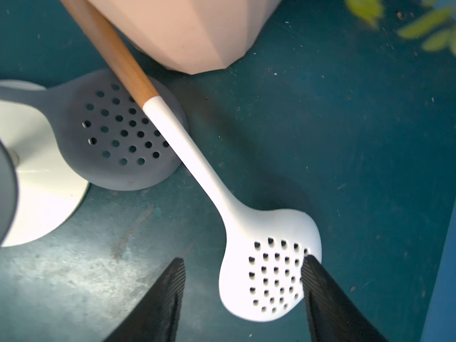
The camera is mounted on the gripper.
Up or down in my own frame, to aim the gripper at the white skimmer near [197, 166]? up
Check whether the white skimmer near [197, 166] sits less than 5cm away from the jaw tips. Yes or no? no
